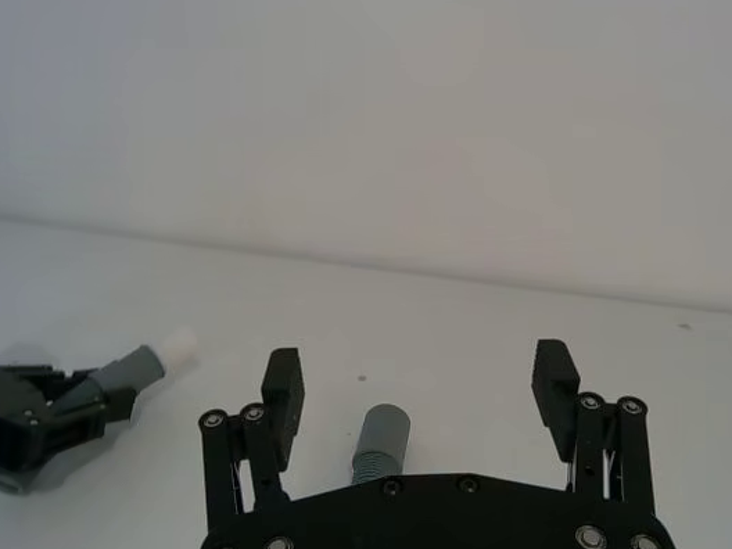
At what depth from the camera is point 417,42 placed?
420 millimetres

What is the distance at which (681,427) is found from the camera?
13.99 inches

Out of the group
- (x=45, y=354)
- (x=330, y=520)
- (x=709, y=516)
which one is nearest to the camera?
(x=330, y=520)

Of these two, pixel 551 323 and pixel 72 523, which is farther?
pixel 551 323

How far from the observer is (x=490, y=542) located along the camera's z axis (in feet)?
0.339

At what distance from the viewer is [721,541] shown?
0.277m

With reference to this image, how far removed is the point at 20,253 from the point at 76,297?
0.115 metres

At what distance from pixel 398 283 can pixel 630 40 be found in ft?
0.895

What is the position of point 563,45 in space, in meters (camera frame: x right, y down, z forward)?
(0.143, -0.166, 0.391)

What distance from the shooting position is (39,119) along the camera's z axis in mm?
549

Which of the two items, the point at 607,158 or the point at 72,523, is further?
the point at 607,158

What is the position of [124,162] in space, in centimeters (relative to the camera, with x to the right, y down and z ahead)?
(-23.7, -10.9, 55.2)

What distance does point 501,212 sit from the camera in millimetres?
477

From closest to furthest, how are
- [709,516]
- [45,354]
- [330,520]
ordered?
1. [330,520]
2. [709,516]
3. [45,354]

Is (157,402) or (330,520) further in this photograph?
(157,402)

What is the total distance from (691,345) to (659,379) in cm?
6.0

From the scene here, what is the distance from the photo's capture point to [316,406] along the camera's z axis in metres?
0.377

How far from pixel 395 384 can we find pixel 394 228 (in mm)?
175

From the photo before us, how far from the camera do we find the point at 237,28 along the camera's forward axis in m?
0.454

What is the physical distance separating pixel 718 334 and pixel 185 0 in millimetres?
521

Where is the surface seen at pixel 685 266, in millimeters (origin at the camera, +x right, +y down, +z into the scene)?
(277, -7, 455)

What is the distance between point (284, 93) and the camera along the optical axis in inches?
18.80

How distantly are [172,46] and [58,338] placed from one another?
0.850 feet
